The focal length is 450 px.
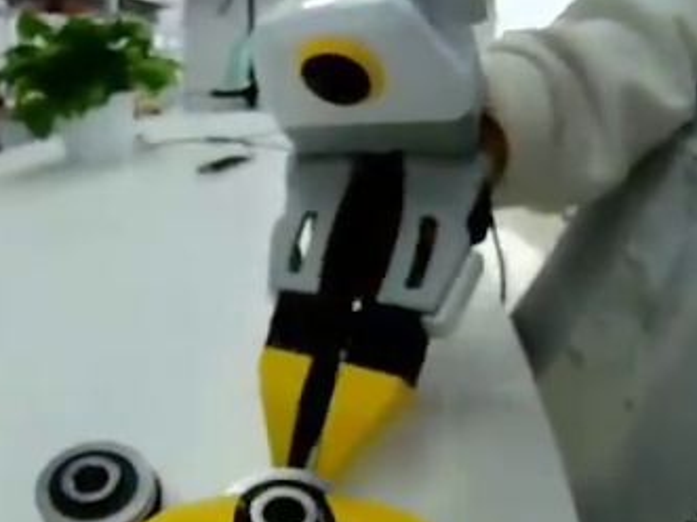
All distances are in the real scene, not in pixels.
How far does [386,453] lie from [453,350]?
0.087m

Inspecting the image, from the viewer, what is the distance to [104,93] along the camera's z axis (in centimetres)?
63.0

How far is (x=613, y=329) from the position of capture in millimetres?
224

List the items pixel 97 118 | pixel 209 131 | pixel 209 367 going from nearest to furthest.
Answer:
pixel 209 367, pixel 97 118, pixel 209 131

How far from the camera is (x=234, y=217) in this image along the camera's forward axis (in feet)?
1.371

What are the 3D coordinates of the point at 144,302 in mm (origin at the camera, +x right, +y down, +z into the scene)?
(-128, 25, 260)

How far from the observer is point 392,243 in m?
0.176

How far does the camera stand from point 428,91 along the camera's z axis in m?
0.133

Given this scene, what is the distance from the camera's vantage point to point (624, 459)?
18.3cm

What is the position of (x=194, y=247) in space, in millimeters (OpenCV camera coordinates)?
(-124, -12, 347)

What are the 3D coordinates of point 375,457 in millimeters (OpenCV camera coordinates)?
(13, 76, 164)

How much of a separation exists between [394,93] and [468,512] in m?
0.145

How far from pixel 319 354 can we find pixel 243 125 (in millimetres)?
1153

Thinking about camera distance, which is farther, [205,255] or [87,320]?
[205,255]

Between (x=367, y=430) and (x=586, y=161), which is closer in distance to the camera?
(x=367, y=430)

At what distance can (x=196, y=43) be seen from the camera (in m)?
4.211

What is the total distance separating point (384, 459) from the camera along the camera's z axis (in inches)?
6.40

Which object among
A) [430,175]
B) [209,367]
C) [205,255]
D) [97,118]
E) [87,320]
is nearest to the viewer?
[430,175]

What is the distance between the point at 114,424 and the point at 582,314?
0.261m

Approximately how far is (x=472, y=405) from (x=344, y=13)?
0.170 m

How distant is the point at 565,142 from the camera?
217 mm

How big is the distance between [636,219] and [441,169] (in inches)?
6.22
